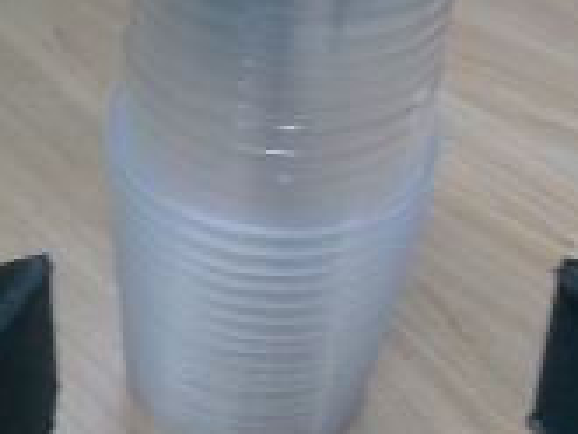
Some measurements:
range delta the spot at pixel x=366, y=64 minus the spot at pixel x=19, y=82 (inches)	-7.5
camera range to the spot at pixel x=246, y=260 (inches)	5.7
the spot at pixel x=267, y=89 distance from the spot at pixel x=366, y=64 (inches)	0.6
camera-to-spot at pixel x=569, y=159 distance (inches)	12.6
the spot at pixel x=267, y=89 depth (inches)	4.9
